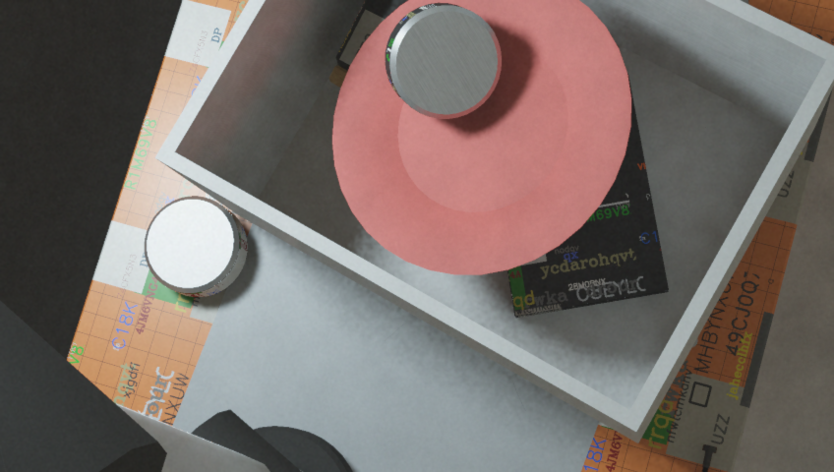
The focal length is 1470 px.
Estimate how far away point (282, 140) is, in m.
1.272
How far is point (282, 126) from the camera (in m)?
1.255
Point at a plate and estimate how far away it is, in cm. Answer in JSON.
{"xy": [493, 153], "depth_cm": 112.0}
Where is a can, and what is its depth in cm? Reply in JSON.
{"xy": [443, 60], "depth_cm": 109.2}
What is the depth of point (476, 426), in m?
1.229
